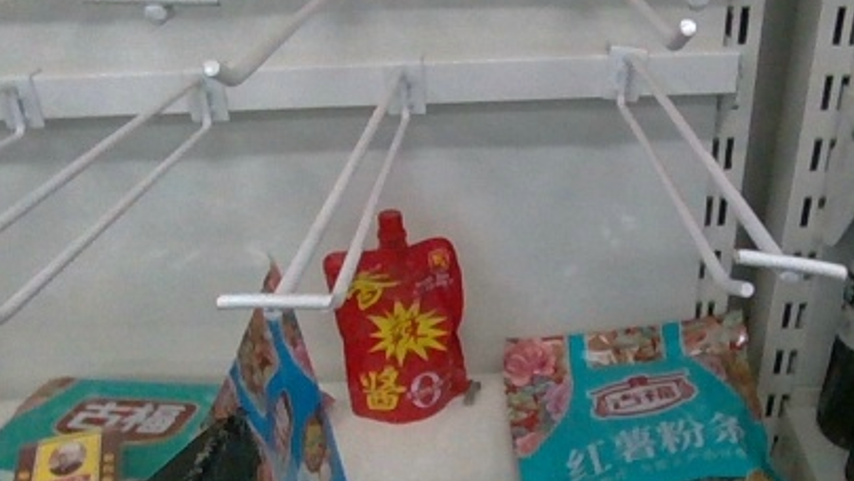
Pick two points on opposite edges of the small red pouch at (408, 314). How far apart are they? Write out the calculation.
Real size ≈ 9.2 cm
Edges: (336, 318), (460, 312)
Size in pixels = sqrt((460 - 336)^2 + (318 - 312)^2) = 124 px
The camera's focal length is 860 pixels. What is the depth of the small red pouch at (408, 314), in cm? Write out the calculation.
Distance from the camera = focal length * real size / size in pixels = 860 * 9.2 / 124 = 63.8 cm
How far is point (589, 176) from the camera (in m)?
0.642
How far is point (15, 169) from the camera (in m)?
0.596
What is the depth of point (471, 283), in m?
0.678
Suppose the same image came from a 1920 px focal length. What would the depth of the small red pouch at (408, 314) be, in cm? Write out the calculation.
Distance from the camera = focal length * real size / size in pixels = 1920 * 9.2 / 124 = 142.5 cm
